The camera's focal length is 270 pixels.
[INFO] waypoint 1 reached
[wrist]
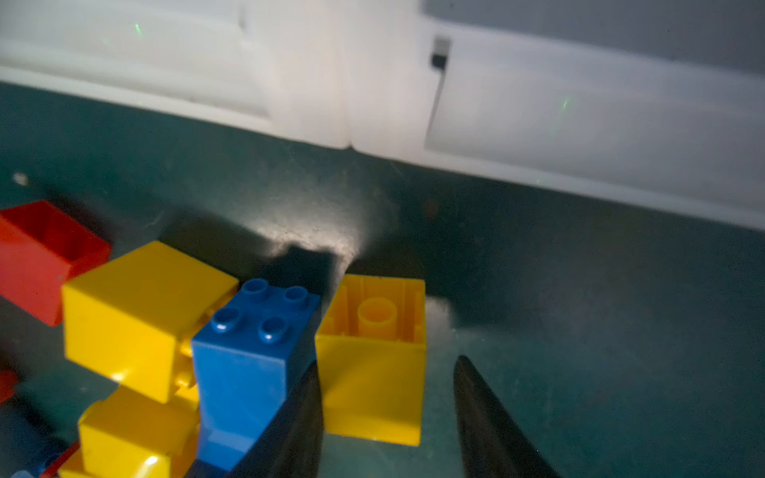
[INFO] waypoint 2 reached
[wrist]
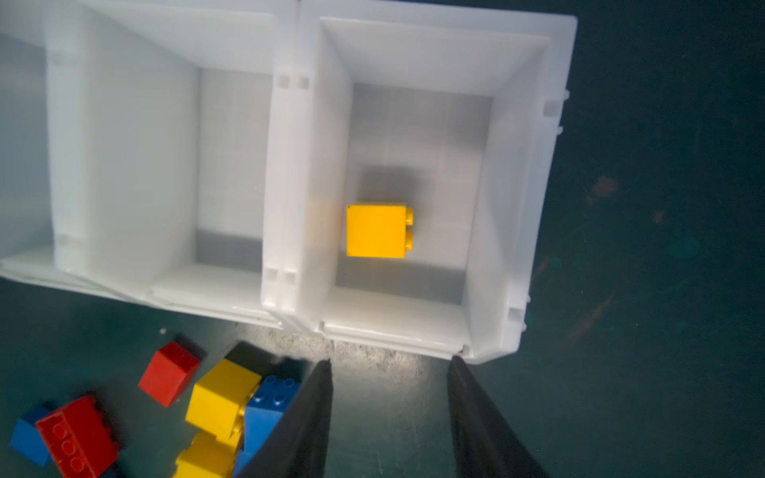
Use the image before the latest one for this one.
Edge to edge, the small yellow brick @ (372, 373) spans three centimetres.
